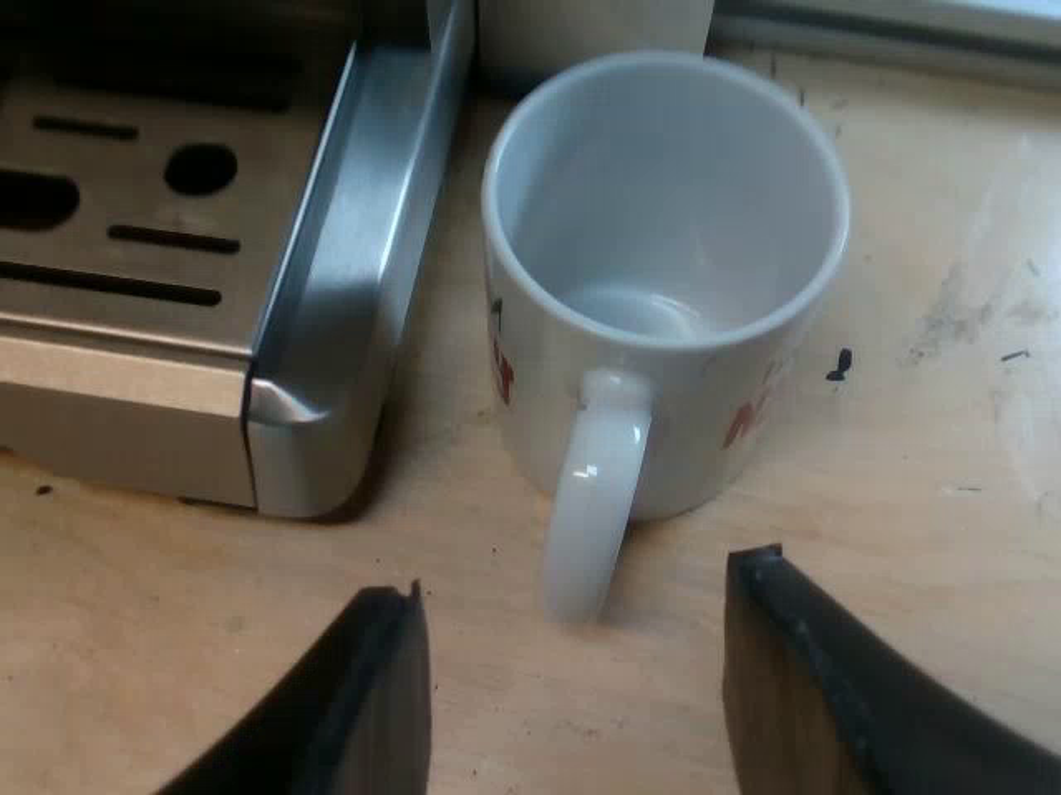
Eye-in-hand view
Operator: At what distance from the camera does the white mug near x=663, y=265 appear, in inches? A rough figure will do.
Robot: Roughly 12 inches from the viewpoint.
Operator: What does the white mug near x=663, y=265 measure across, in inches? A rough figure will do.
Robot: About 3 inches across.
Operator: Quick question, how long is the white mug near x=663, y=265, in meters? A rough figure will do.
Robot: About 0.12 meters, I think.
